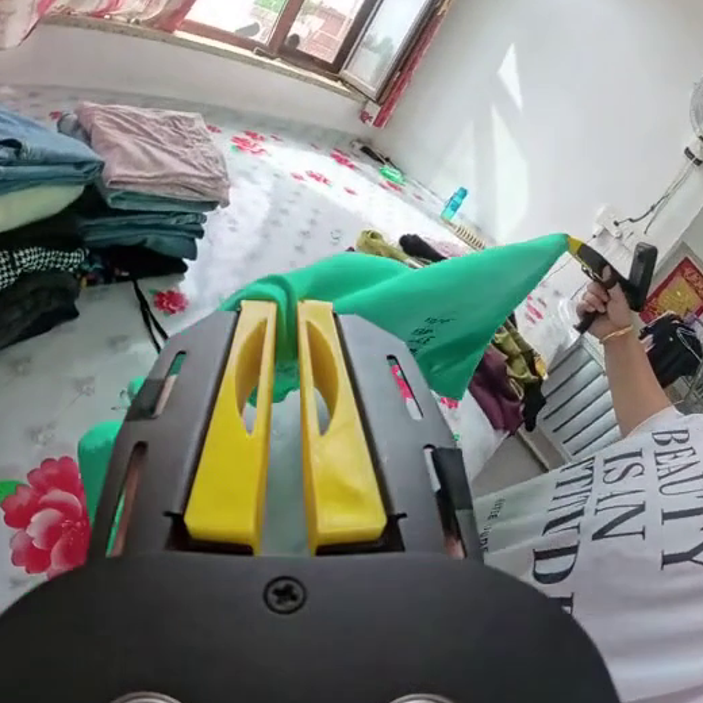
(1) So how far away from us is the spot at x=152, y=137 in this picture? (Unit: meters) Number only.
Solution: 0.65
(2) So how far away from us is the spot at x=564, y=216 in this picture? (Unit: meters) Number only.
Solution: 2.18
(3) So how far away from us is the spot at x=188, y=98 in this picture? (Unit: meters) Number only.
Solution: 1.59
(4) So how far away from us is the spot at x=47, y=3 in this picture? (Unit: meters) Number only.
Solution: 0.70
